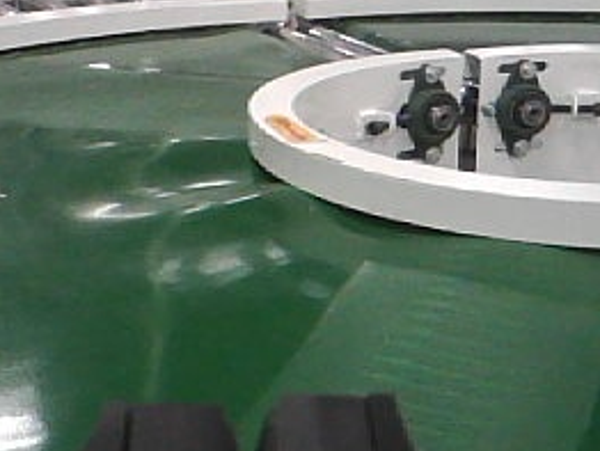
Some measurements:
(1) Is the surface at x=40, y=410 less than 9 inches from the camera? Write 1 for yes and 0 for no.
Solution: 0
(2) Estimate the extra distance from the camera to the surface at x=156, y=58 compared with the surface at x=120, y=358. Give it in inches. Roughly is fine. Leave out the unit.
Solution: 31
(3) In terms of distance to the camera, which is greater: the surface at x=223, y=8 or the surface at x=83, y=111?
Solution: surface at x=223, y=8
